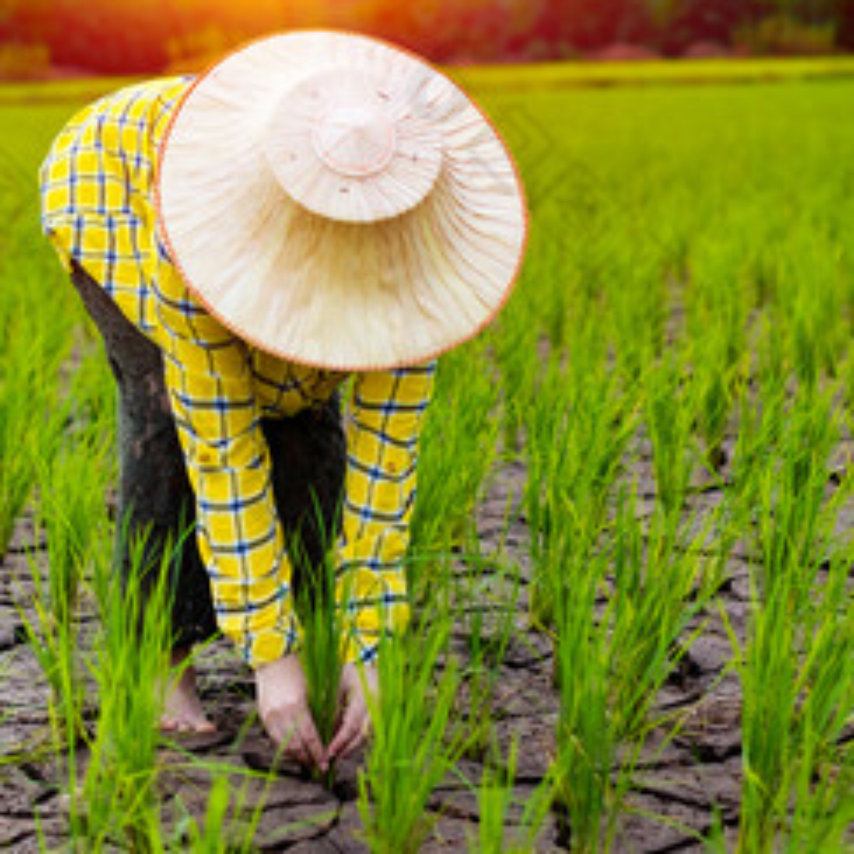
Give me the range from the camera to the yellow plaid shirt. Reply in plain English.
2.96 metres from the camera.
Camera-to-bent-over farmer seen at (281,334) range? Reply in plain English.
The depth is 2.70 metres.
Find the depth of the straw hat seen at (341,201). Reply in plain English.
2.62 metres.
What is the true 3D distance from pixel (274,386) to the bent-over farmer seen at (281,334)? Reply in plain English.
The distance is about 0.36 metres.
